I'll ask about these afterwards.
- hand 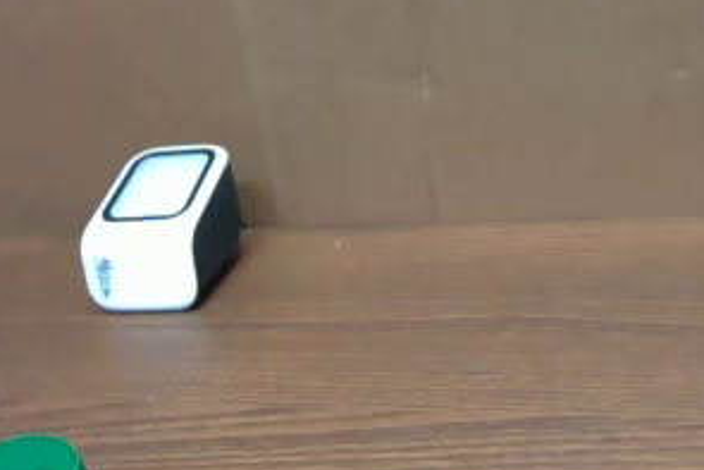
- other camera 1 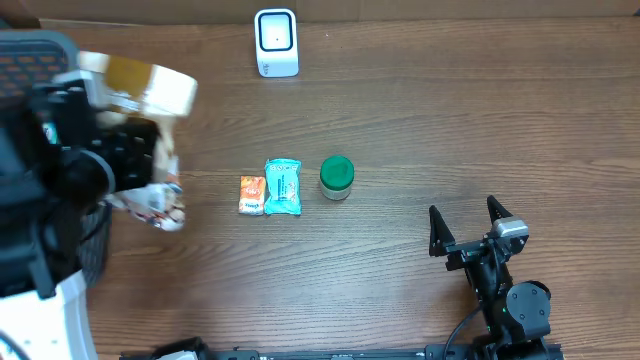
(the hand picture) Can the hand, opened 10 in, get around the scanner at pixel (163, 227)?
yes
